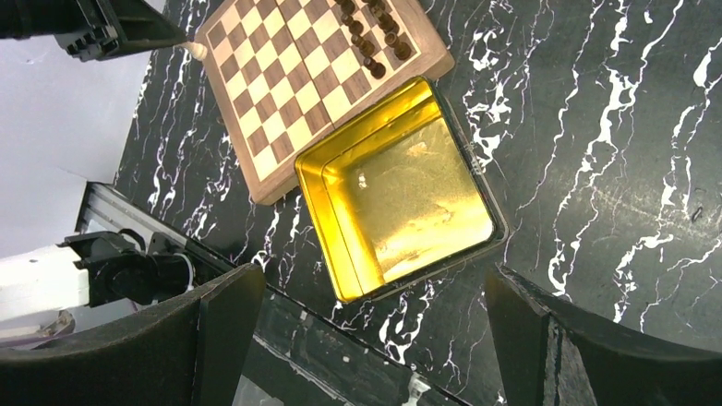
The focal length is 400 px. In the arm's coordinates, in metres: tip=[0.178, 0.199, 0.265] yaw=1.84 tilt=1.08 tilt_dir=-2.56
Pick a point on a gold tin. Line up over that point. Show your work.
Gold tin: pixel (401, 205)
Spot straight below the gripper: (515, 272)
Offset right in the picture ≈ -0.114 m
Offset up in the picture ≈ 0.072 m
Picture right, in the arm's axes = (cos(yaw), sin(yaw)) = (cos(1.84), sin(1.84)) = (-0.266, 0.964)
Picture up, in the arm's axes = (-sin(yaw), cos(yaw)) = (-0.964, -0.266)
Move = offset right × picture right + offset up × picture up = -0.114 × (-0.266, 0.964) + 0.072 × (-0.964, -0.266) = (-0.039, -0.129) m
New position = tip + move = (0.178, 0.199) + (-0.039, -0.129) = (0.139, 0.070) m
Distance to move = √((-0.039)² + (-0.129)²) = 0.135 m
Lined up before the move (within 0.02 m)? 0.135 ≥ 0.02, so no
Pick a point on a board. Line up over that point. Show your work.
Board: pixel (292, 83)
Spot straight below the gripper: (515, 272)
Offset right in the picture ≈ -0.243 m
Offset up in the picture ≈ 0.227 m
Picture right, in the arm's axes = (cos(yaw), sin(yaw)) = (cos(1.84), sin(1.84)) = (-0.266, 0.964)
Picture up, in the arm's axes = (-sin(yaw), cos(yaw)) = (-0.964, -0.266)
Move = offset right × picture right + offset up × picture up = -0.243 × (-0.266, 0.964) + 0.227 × (-0.964, -0.266) = (-0.154, -0.295) m
New position = tip + move = (0.178, 0.199) + (-0.154, -0.295) = (0.024, -0.096) m
Distance to move = √((-0.154)² + (-0.295)²) = 0.333 m
Lined up before the move (within 0.02 m)? 0.333 ≥ 0.02, so no
